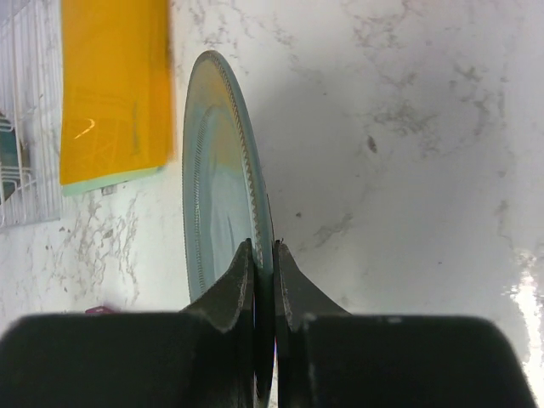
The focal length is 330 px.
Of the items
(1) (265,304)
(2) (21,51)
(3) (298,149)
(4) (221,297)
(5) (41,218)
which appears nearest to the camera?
(4) (221,297)

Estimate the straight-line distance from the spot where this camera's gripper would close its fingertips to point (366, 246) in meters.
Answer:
0.121

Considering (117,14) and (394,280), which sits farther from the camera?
(117,14)

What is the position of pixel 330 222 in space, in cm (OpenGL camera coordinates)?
(4.7, -1.4, -26.1)

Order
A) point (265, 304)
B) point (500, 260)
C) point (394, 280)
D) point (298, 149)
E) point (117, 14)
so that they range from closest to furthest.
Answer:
point (265, 304), point (500, 260), point (394, 280), point (298, 149), point (117, 14)

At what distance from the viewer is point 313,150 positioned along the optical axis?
0.268m

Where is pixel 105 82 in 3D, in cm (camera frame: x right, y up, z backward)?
(-20.2, 15.0, -40.5)

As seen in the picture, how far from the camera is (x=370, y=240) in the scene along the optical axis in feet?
0.798

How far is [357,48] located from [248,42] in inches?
4.22

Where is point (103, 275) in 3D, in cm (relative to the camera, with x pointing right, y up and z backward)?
(-22.3, -9.5, -44.1)

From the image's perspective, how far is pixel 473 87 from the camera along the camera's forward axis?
20.7 cm

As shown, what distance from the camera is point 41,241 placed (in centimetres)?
54.4

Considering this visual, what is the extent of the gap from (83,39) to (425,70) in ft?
1.449

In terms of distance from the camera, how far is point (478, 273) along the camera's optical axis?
206 millimetres

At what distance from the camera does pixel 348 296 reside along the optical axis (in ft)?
0.829

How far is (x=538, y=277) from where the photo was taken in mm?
189

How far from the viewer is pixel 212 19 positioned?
330mm

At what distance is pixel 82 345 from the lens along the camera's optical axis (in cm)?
3.3

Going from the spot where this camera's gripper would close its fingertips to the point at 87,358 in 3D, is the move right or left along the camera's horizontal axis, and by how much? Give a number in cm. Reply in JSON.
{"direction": "left", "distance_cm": 1.6}

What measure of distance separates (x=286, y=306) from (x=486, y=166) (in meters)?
0.185

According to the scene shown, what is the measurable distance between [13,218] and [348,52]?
658 millimetres

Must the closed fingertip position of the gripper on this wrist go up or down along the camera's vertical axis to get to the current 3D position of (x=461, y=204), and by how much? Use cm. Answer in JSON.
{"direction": "up", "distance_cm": 2.1}

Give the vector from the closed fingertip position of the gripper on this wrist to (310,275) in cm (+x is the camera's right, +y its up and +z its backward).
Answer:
(3.5, -3.7, -12.2)

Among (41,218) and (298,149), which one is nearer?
(298,149)

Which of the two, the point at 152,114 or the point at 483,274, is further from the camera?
the point at 152,114

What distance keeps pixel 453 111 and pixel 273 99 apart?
14.3 centimetres

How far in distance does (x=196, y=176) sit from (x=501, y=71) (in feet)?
0.709
